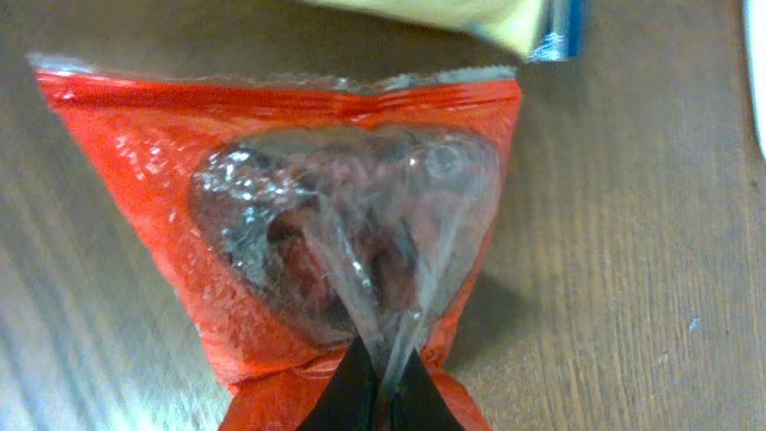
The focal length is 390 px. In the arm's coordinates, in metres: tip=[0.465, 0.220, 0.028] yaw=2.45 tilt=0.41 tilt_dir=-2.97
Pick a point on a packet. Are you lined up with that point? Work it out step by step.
Packet: pixel (304, 186)
Going straight down, the gripper lands at: (351, 309)
Offset right in the picture ≈ -0.015 m
Offset up in the picture ≈ 0.040 m
Picture right, in the arm's axes = (cos(yaw), sin(yaw)) = (cos(2.45), sin(2.45)) = (-0.770, 0.638)
Picture up, in the arm's axes = (-sin(yaw), cos(yaw)) = (-0.638, -0.770)
Move = offset right · picture right + offset up · picture up = -0.015 · (-0.770, 0.638) + 0.040 · (-0.638, -0.770) = (-0.014, -0.040) m
Target = tip + move = (0.465, 0.220) + (-0.014, -0.040) = (0.451, 0.180) m
Length of the move = √((-0.014)² + (-0.040)²) = 0.042 m
Lined up (within 0.02 m)? 0.042 ≥ 0.02, so no
